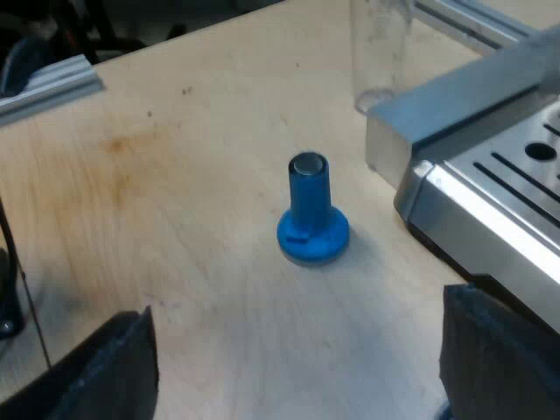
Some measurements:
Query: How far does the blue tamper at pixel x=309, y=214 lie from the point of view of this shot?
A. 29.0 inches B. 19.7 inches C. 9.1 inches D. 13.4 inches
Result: D.
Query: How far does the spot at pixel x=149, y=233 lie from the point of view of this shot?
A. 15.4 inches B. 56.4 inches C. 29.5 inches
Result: A.
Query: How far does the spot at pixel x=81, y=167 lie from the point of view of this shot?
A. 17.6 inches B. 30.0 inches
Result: A.
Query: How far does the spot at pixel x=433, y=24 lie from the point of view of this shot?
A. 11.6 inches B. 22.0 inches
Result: B.
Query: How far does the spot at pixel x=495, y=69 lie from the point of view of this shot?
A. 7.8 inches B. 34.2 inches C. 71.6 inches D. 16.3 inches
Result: D.
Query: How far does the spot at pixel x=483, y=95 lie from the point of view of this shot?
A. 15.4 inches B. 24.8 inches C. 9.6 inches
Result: A.
